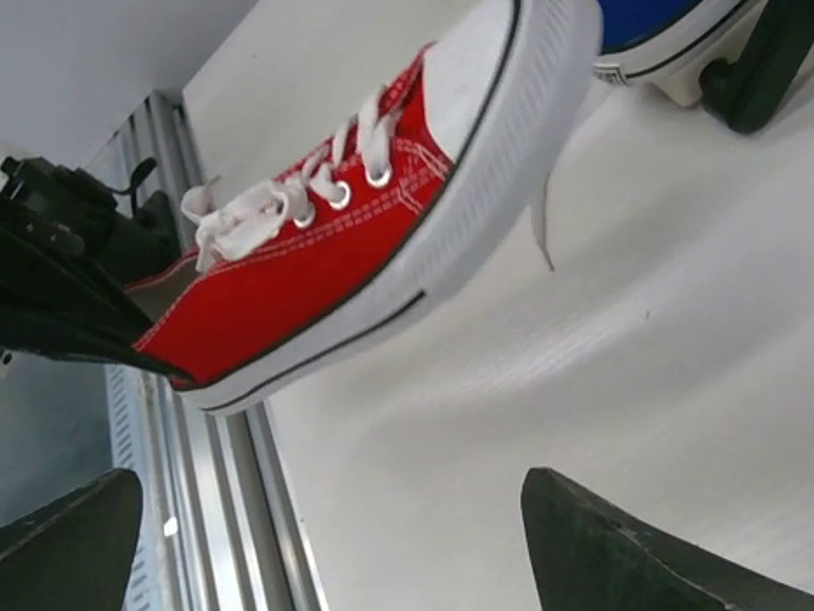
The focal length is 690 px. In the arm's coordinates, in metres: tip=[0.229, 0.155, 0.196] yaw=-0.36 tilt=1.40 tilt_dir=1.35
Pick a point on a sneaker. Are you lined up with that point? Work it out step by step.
Sneaker: pixel (338, 252)
Spot straight below the gripper: (614, 610)
Offset right in the image ~ -0.023 m
Offset up in the image ~ 0.096 m
Image right, in the arm's axes = (cos(yaw), sin(yaw)) = (cos(-0.36), sin(-0.36)) = (0.936, -0.352)
Image up, in the arm's axes = (-sin(yaw), cos(yaw)) = (0.352, 0.936)
Move = offset right * image right + offset up * image up = -0.023 * (0.936, -0.352) + 0.096 * (0.352, 0.936) = (0.012, 0.098) m
Target = tip + move = (0.229, 0.155) + (0.012, 0.098) = (0.241, 0.253) m
Length of the move = sqrt(0.012**2 + 0.098**2) = 0.099 m
Lined up (within 0.02 m)? 0.099 >= 0.02, so no
